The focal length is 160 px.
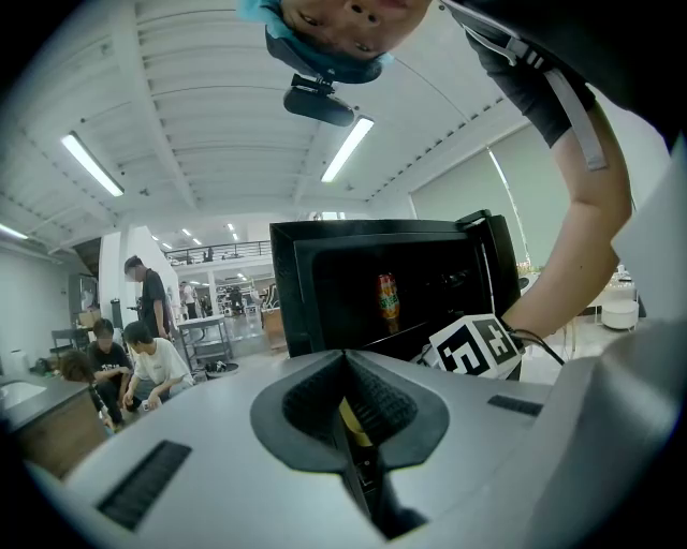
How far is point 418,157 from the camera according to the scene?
2752 millimetres

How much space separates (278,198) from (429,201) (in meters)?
3.33

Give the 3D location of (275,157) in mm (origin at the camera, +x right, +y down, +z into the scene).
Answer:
(-1199, -2027, 2303)

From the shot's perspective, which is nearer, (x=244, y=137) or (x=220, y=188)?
(x=244, y=137)

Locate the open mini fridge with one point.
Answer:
[283,290]

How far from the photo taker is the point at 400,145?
2.43 meters

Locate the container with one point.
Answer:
[389,299]

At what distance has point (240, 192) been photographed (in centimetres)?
292.6

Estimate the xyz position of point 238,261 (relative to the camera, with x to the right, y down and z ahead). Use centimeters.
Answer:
(-298.4, -37.8, 407.3)

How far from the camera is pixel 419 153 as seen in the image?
104.59 inches

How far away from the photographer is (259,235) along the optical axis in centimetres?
430.5

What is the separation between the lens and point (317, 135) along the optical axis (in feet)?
6.39

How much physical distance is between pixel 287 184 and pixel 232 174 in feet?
3.75

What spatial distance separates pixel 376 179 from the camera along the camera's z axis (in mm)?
3397

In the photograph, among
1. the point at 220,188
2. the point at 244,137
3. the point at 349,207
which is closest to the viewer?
the point at 244,137

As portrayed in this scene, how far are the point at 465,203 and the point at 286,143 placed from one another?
325.4 centimetres

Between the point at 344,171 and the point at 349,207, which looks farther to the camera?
the point at 349,207

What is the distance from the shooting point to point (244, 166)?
2.28 m

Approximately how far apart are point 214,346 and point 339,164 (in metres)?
4.43
